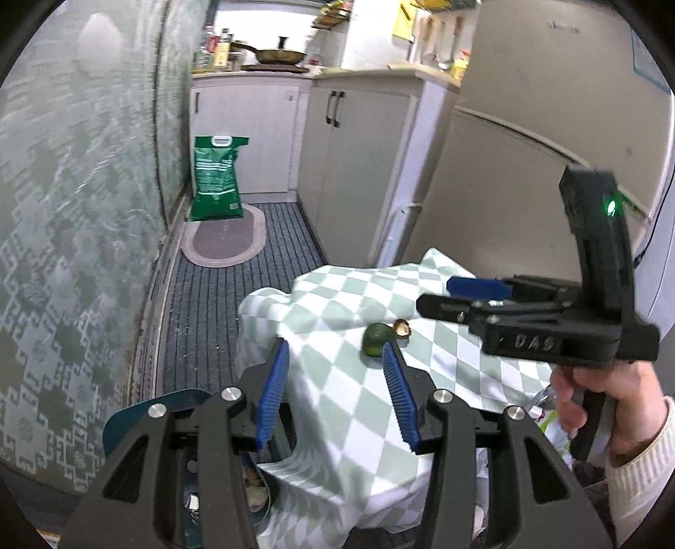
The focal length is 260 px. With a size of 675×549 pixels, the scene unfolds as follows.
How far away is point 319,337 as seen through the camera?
22.8 centimetres

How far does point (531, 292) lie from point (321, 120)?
1.026 m

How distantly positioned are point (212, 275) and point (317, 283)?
716 millimetres

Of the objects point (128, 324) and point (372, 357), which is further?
point (128, 324)

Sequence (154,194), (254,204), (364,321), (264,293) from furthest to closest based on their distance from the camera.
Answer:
1. (254,204)
2. (154,194)
3. (264,293)
4. (364,321)

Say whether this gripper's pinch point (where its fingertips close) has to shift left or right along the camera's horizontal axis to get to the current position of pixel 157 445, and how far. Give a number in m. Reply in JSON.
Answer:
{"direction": "left", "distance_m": 0.050}

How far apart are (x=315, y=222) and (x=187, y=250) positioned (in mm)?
567

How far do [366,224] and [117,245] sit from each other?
61.9 centimetres

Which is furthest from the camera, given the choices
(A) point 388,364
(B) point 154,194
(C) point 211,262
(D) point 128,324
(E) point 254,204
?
(E) point 254,204

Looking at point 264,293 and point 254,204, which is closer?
point 264,293

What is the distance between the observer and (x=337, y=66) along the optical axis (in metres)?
1.001

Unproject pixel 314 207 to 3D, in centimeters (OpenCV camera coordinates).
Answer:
(-8.9, -31.5, 110.1)

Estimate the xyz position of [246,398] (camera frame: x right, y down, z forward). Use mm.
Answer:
(-30, 40, 77)

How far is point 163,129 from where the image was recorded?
712mm

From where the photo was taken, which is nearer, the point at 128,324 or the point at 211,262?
the point at 128,324

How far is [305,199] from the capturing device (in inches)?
48.29

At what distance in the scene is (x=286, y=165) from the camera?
50.12 inches

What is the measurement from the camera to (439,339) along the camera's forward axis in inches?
9.82

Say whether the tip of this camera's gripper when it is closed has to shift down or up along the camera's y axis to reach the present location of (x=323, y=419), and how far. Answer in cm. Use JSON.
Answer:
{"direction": "down", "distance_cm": 6.4}

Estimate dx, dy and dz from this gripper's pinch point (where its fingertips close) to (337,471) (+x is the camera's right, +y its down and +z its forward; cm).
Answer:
(0.2, 9.3, 0.7)

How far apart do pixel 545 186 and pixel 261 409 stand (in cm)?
40.3

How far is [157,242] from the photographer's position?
0.713m

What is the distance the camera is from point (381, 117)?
0.521 meters

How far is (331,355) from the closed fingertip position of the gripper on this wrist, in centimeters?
9.0

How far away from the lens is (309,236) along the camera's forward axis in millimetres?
1190

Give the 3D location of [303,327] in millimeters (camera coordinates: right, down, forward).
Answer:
(-28, 43, 230)

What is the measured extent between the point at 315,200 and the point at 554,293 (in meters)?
1.026
